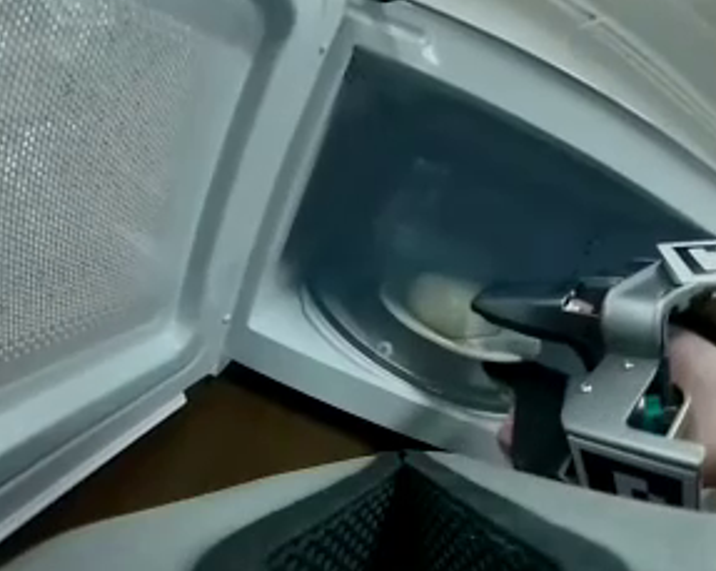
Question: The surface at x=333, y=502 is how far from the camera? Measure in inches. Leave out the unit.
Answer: 3.3

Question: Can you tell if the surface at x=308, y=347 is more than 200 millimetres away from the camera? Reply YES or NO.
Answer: YES

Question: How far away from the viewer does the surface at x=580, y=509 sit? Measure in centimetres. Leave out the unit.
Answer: 6.7

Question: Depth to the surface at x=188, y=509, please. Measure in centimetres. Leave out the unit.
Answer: 7.8

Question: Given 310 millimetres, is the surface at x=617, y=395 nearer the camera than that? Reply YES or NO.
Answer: YES

